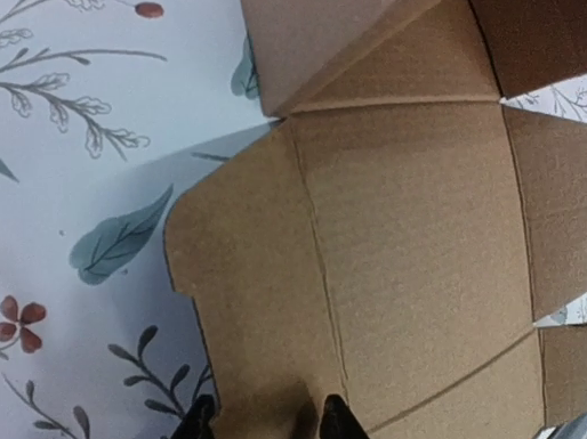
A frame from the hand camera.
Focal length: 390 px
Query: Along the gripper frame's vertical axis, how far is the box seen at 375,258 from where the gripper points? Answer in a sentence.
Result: For the arm to point straight at the box seen at 375,258, its up/down shift in the end effector's frame is 0.027 m up.
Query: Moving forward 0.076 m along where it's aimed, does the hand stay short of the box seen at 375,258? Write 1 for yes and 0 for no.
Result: 0
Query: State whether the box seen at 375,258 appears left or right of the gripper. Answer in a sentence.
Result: In this image, the box seen at 375,258 sits on the gripper's right.
